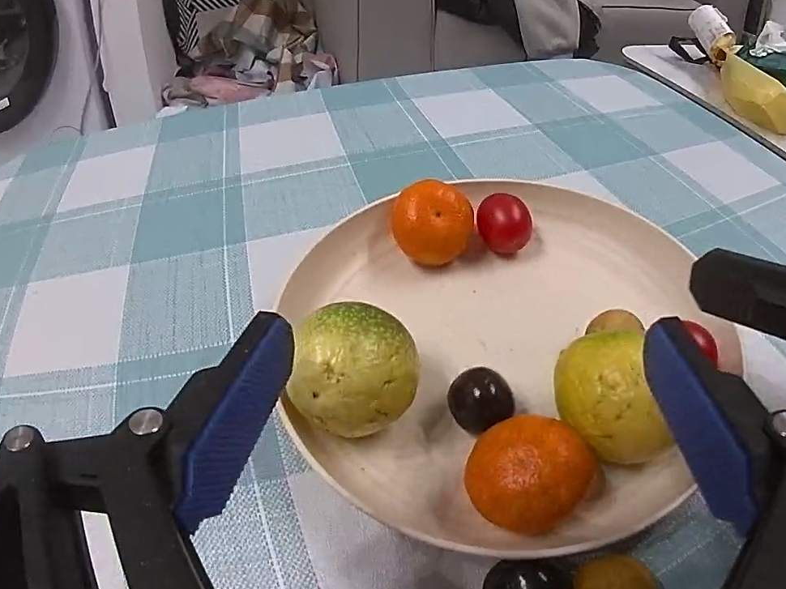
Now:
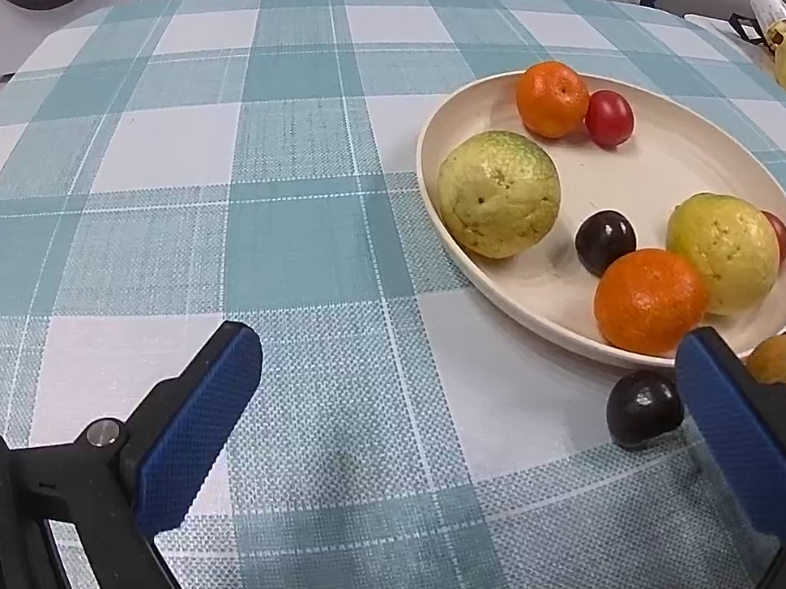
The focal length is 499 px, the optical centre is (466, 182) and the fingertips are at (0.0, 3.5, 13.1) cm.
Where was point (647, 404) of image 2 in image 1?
out of view
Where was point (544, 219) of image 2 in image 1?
[393, 402]
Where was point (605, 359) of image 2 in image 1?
[468, 552]
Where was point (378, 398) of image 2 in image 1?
[255, 585]
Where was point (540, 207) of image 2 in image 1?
[383, 393]
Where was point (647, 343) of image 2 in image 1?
[519, 526]
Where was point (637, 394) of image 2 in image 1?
[511, 583]
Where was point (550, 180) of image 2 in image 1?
[396, 357]
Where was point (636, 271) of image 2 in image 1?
[499, 454]
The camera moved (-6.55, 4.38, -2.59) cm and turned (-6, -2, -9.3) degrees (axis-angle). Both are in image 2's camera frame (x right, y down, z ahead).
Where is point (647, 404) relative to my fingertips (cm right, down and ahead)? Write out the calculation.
Match in image 1: out of view, so can't triangulate
Estimated depth ≈ 16.2 cm
Right of the camera ≈ 6.7 cm
Down from the camera ≈ 8.2 cm
Offset = (right, down, depth) − fingertips = (6.7, 8.2, 16.2) − (0.0, 3.5, 13.1) = (6.7, 4.7, 3.1) cm
Is that point where the fingertips would close? no
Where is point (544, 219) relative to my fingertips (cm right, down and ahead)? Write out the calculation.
Match in image 1: (393, 402)
Lens distortion: large, but it has little effect on this depth
With the camera's turn undone = (393, 402) rotated by (6, 2, 9.3) degrees = (384, 329)
Parallax in x = 384 − 544 = -160 px
Pixels from centre = 384 − 466 = -82 px
Depth = (focal length × move right − pixels from centre × move ahead) / parallax = (499 × (-6.55) − (-82) × (-2.59)) / (-160) = (-3268.45 − 212.38) / (-160) = -3480.83 / (-160) = 21.8 cm
Right of the camera = (x − centre x) × depth / focal length = (544 − 466) × 21.8 / 499 = 3.4 cm
Down from the camera = (y − centre y) × depth / focal length = (219 − 182) × 21.8 / 499 = 1.6 cm
Offset = (right, down, depth) − fingertips = (3.4, 1.6, 21.8) − (0.0, 3.5, 13.1) = (3.4, -1.9, 8.7) cm
Is that point where the fingertips would close? no
